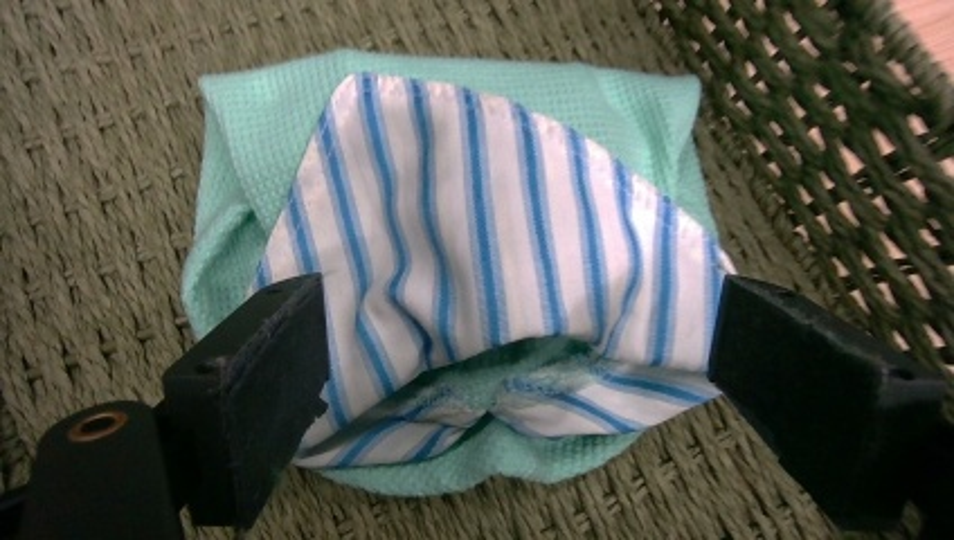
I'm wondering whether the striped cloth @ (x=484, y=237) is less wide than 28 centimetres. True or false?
True.
